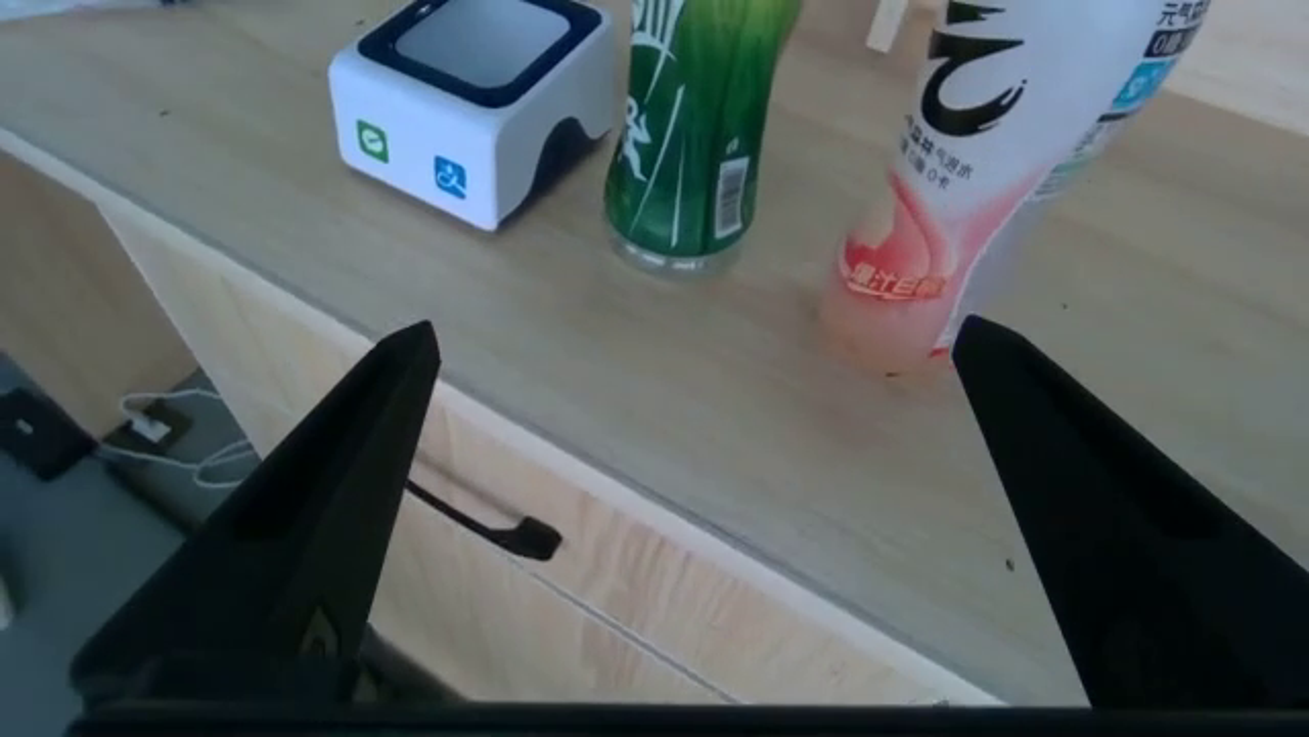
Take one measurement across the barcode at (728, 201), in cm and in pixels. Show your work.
True size ≈ 3.5 cm
Edges: (724, 237), (734, 158)
Size in the image = √((734 − 724)² + (237 − 158)²) = 80 px
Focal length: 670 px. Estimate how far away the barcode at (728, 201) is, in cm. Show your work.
Depth = focal length × true size ÷ size in the image = 670 × 3.5 ÷ 80 = 29.3 cm
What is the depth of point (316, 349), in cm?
31.9
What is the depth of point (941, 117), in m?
0.197
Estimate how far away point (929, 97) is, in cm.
19.7
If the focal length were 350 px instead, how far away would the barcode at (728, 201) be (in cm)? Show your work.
Depth = focal length × true size ÷ size in the image = 350 × 3.5 ÷ 80 = 15.3 cm
